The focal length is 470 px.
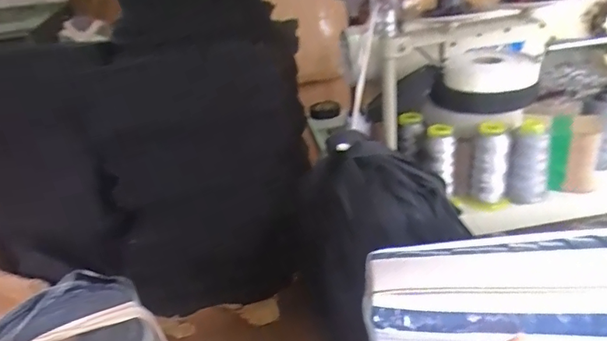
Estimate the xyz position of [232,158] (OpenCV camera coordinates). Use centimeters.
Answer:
(-11.8, -2.0, 78.3)

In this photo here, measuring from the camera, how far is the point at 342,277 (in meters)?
0.711

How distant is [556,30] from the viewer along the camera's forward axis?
85.6cm

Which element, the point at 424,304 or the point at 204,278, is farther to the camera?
the point at 204,278

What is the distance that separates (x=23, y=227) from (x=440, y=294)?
24.93 inches

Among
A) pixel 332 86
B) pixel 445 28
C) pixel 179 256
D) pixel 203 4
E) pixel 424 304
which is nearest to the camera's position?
pixel 424 304

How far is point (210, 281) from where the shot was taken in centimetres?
69.9

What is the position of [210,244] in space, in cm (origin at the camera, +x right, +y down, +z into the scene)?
(-13.4, 10.7, 67.7)

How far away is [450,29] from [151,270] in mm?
535

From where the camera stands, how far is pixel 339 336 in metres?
0.773

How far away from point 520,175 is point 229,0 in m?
0.538

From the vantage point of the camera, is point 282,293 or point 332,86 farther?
point 332,86

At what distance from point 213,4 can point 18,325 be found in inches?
21.31

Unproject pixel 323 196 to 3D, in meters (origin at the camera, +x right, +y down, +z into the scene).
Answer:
(0.027, 0.036, 0.635)

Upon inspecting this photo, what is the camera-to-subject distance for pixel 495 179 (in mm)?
637

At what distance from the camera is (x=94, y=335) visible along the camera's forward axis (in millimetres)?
517

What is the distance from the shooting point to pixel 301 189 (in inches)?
24.99

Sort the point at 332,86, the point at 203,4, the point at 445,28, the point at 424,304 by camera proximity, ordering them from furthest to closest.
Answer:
1. the point at 332,86
2. the point at 203,4
3. the point at 445,28
4. the point at 424,304

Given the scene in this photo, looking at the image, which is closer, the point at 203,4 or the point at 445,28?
the point at 445,28

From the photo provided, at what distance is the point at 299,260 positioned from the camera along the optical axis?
67.9 centimetres

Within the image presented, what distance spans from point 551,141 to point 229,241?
1.548 ft

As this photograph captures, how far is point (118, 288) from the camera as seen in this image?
0.582 meters

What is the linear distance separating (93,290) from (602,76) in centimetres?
104.0
